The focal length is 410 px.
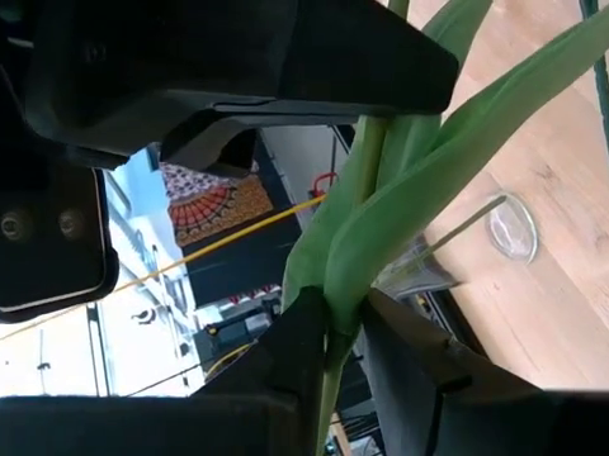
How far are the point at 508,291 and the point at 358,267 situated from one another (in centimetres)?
29.1

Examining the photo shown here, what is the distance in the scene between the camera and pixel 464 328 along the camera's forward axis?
1.351ft

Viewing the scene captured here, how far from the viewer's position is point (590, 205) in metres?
0.224

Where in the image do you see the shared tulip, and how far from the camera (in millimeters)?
(373,241), 85 millimeters

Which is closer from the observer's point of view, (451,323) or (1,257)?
(1,257)

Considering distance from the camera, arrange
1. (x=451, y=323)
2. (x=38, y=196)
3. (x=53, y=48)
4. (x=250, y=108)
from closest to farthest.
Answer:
(x=53, y=48) < (x=250, y=108) < (x=38, y=196) < (x=451, y=323)

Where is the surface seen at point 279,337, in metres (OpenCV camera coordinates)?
(-0.004, 0.019, 0.072)

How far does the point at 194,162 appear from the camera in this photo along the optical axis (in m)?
0.137

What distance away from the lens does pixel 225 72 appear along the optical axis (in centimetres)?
8.0

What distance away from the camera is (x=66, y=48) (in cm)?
7.6

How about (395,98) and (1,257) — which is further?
(1,257)

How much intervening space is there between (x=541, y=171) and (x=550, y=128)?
3.0 centimetres

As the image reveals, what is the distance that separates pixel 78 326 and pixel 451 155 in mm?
3502

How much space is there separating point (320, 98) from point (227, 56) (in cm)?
1.9

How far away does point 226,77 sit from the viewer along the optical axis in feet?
0.262

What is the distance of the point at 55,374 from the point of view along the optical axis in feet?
9.424

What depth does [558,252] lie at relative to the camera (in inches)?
10.22

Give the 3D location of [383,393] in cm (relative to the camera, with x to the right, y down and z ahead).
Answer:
(1.8, 3.8, 9.3)
